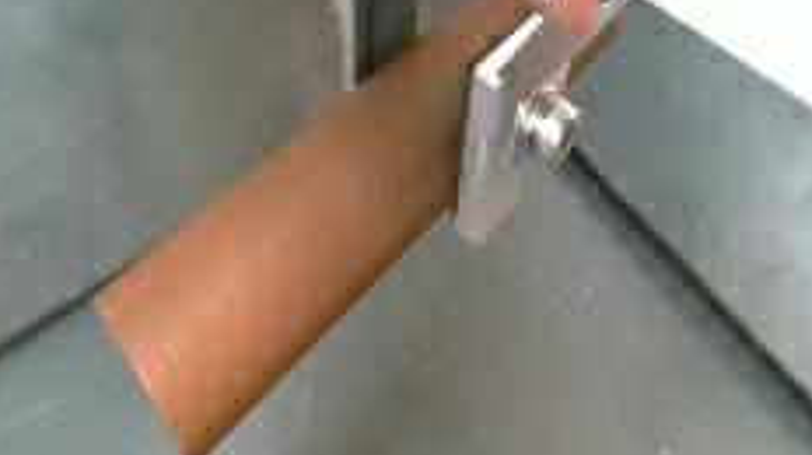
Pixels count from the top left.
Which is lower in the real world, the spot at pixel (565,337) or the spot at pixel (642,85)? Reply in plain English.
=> The spot at pixel (565,337) is lower.
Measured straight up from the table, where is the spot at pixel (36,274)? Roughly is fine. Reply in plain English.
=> Its height is 18 mm.
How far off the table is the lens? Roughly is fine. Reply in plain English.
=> It's 223 mm up.
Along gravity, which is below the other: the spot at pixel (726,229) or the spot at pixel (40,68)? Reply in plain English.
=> It's the spot at pixel (726,229).
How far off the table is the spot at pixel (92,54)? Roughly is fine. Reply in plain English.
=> It's 62 mm up.
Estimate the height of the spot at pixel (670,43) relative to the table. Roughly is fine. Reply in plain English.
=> It's 49 mm up.
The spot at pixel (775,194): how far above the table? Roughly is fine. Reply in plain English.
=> It's 39 mm up.
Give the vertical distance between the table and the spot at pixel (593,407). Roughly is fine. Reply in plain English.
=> It's 0 mm up.
